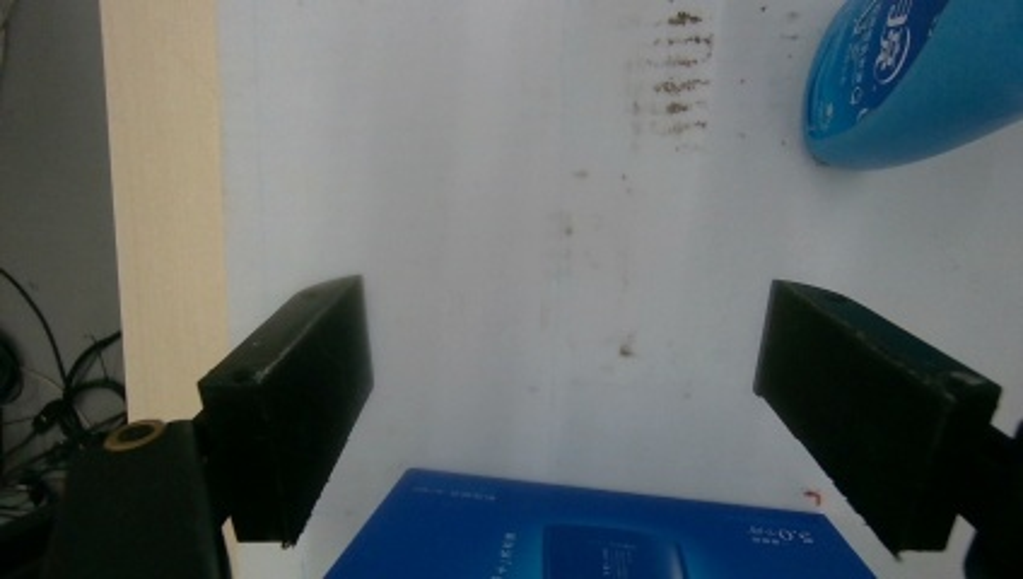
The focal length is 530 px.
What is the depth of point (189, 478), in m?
0.06
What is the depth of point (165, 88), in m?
0.33
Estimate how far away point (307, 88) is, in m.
0.30
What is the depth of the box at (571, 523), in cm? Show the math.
True size ≈ 24.8 cm
Edge pixels: (367, 523), (828, 523)
Size in the image = 828 − 367 = 461 px
Distance = focal length × true size ÷ size in the image = 530 × 24.8 ÷ 461 = 28.5 cm
